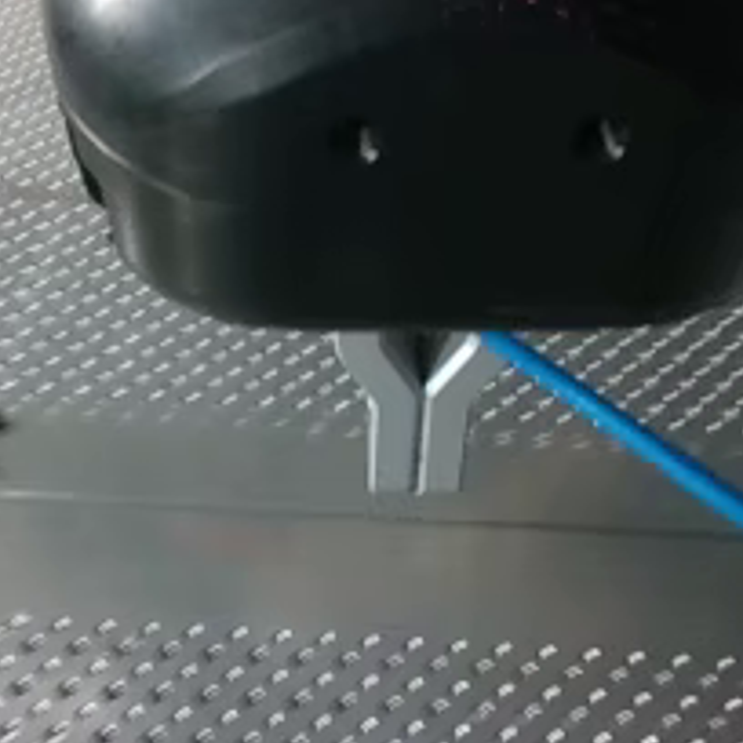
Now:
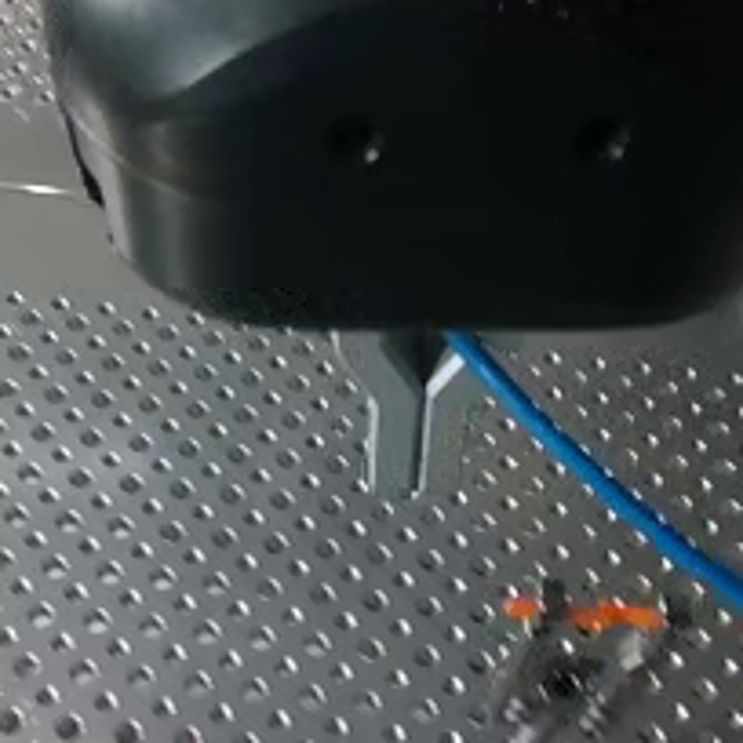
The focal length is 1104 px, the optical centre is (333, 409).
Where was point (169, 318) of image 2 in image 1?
[254, 639]
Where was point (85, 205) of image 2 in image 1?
[161, 514]
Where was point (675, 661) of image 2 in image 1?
out of view
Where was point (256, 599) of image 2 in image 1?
out of view
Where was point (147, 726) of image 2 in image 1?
out of view
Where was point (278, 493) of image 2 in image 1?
out of view
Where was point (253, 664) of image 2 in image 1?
out of view
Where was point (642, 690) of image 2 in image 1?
out of view
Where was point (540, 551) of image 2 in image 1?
out of view
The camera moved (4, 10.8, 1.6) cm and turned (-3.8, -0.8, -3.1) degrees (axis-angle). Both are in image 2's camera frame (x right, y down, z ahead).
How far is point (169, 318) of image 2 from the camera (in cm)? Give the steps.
Same point in image 1: (254, 639)
Lens distortion: small
Corrected for the turn = (254, 639) rotated by (3.8, 0.8, 3.1) degrees = (260, 559)
Shift in y = 559 − 318 = 241 px
Pixels from centre = 559 − 409 = 150 px
Depth = (focal length × move down − pixels from centre × move ahead) ÷ shift = (1104 × 10.8 − 150 × 1.6) ÷ 241 = (11923.2 − 240) ÷ 241 = 11683.2 ÷ 241 = 48.5 cm
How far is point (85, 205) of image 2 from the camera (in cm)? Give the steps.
Same point in image 1: (161, 514)
Lens distortion: small
Corrected for the turn = (161, 514) rotated by (3.8, 0.8, 3.1) degrees = (174, 431)
Shift in y = 431 − 205 = 226 px
Pixels from centre = 431 − 409 = 22 px
Depth = (focal length × move down − pixels from centre × move ahead) ÷ shift = (1104 × 10.8 − 22 × 1.6) ÷ 226 = (11923.2 − 35.2) ÷ 226 = 11888 ÷ 226 = 52.6 cm
